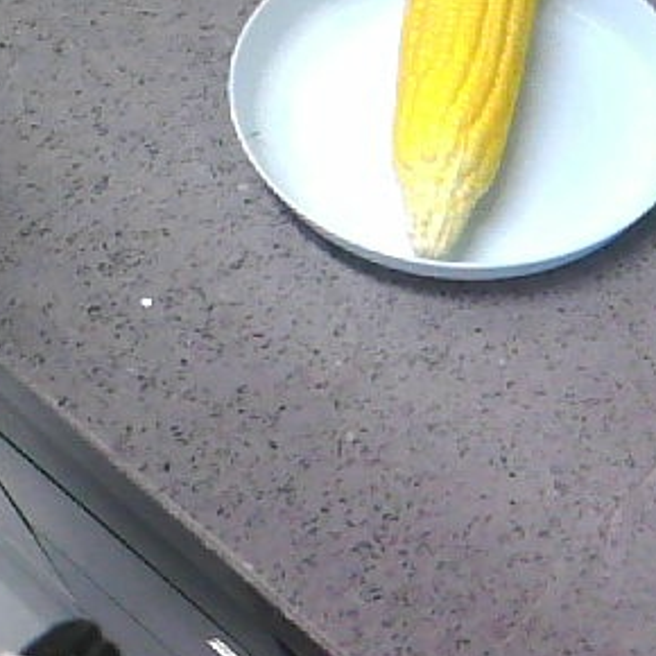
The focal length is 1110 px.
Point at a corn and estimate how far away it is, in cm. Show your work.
Pixel: (467, 23)
Edge pixels: (401, 49), (521, 72)
Size in pixels = √((521 - 401)² + (72 - 49)²) = 122 px
Real size ≈ 4.6 cm
Distance from the camera = focal length · real size / size in pixels = 1110 · 4.6 / 122 = 41.9 cm
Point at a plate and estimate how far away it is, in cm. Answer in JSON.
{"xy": [602, 130], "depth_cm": 45.3}
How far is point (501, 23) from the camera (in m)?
0.416
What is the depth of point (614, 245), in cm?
42.8
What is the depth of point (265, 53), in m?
0.451
